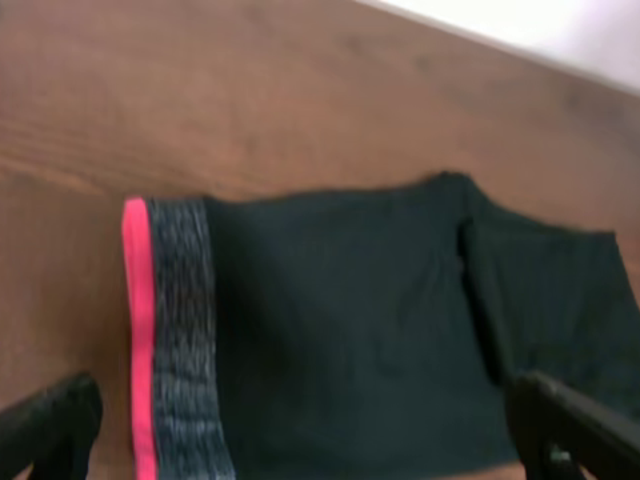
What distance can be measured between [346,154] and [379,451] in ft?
0.786

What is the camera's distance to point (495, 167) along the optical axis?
455 millimetres

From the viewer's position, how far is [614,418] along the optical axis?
71mm

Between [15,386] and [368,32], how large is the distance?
463 millimetres

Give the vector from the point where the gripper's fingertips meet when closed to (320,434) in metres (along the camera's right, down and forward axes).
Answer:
(0.004, 0.086, 0.171)

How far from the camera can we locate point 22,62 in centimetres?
31.5

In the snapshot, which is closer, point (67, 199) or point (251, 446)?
point (251, 446)

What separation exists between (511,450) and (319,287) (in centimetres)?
17.6

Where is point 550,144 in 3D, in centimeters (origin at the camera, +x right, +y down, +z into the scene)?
(26.9, -11.2, 51.3)

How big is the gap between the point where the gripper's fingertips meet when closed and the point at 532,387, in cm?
4.8

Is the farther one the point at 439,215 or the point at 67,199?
the point at 439,215

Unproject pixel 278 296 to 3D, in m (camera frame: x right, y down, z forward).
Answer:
(-0.029, 0.039, 0.296)

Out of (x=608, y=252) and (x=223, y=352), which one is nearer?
(x=223, y=352)

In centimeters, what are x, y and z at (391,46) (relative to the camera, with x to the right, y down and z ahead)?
(8.0, -22.0, 49.2)

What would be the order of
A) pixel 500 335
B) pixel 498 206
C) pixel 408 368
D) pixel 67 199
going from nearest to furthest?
pixel 67 199 < pixel 408 368 < pixel 500 335 < pixel 498 206

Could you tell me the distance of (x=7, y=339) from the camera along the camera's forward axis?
230 millimetres

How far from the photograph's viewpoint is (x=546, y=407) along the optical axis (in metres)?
0.084

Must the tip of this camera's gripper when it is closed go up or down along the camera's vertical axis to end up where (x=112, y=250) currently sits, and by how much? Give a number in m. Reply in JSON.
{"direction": "up", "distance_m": 0.028}

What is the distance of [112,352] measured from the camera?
0.245 metres

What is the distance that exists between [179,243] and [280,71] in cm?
23.7

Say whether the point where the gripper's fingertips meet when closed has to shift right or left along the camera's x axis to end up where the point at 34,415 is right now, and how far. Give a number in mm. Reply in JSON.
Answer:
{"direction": "left", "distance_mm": 43}

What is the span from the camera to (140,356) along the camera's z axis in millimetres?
231

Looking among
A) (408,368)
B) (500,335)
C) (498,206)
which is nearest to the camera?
(408,368)

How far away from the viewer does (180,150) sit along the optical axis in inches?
12.90

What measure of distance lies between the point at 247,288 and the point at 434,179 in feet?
0.721

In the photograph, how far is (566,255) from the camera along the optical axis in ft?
1.348

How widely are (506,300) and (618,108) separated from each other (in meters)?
0.432
